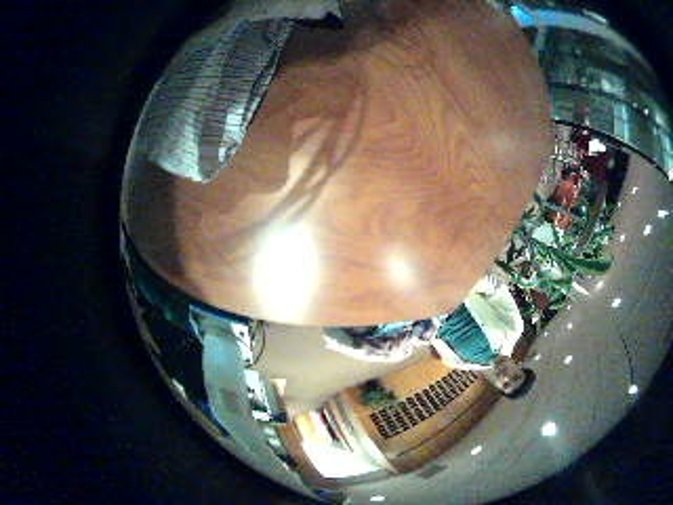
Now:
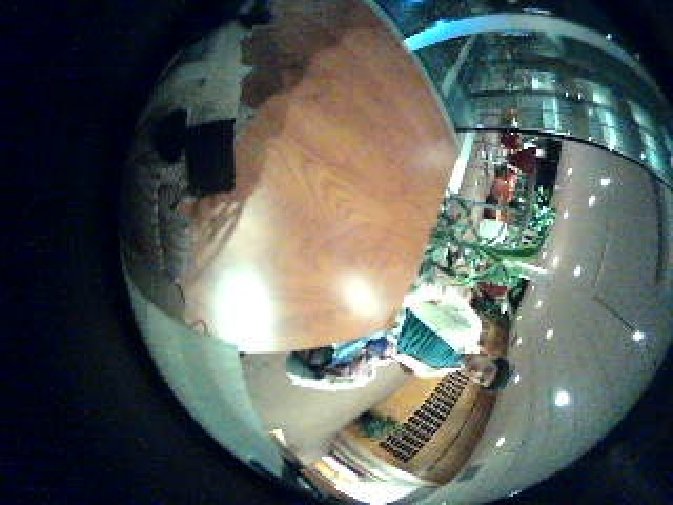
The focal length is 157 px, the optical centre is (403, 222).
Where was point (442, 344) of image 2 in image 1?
[482, 339]
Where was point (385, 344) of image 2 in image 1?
[429, 325]
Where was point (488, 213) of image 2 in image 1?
[548, 215]
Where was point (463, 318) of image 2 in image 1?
[509, 319]
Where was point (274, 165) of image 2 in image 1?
[413, 99]
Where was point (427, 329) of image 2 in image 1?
[473, 320]
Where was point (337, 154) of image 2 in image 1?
[474, 110]
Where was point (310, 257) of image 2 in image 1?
[422, 224]
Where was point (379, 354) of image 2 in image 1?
[420, 334]
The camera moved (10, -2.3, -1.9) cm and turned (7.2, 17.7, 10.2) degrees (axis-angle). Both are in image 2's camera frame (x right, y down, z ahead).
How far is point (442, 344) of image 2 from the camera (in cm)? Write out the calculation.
Same point in image 1: (482, 339)
Lens distortion: too large to triangulate
Depth ≈ 69.2 cm
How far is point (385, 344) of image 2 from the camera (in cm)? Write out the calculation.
Same point in image 1: (429, 325)
Lens distortion: too large to triangulate
Depth ≈ 61.3 cm
